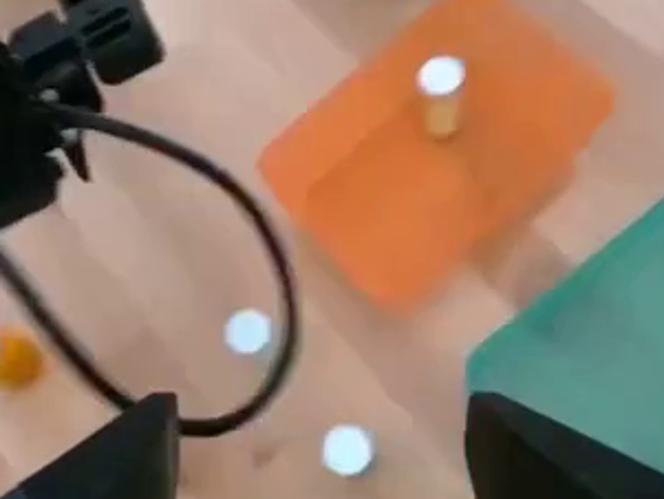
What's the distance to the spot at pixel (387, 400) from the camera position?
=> Approximately 457 millimetres.
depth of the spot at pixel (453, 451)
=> The spot at pixel (453, 451) sits about 441 millimetres away.
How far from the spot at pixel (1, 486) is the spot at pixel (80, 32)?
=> It's about 328 millimetres.
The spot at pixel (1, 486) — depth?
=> Its depth is about 473 millimetres.
